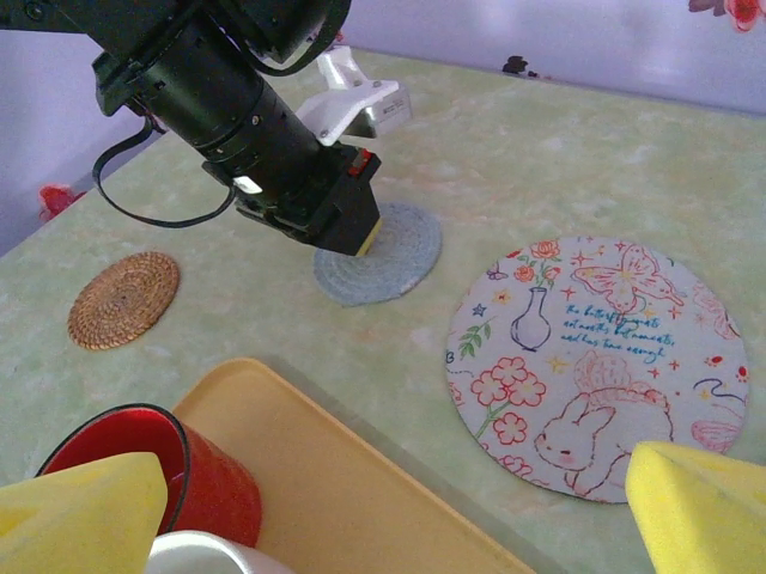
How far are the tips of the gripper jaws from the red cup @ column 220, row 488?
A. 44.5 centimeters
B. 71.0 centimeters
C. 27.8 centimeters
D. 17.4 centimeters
D
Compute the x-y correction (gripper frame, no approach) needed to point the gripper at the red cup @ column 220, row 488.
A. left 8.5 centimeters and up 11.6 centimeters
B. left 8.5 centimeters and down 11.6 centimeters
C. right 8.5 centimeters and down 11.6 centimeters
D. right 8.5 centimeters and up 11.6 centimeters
B
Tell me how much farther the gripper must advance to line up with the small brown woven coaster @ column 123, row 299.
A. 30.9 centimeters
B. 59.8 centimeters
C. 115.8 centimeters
A
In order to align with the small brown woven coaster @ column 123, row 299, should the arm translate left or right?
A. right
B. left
B
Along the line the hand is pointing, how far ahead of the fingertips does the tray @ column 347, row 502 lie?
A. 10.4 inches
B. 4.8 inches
B
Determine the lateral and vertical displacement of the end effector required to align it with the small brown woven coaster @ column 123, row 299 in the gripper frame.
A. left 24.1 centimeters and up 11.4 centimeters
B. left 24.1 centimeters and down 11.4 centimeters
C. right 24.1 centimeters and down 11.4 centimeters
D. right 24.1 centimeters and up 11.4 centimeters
B
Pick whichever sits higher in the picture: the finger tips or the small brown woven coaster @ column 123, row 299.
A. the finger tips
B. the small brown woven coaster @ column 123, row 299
B
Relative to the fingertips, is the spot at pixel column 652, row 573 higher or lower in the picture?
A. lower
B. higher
A
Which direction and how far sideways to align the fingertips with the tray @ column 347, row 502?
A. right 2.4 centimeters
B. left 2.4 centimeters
B
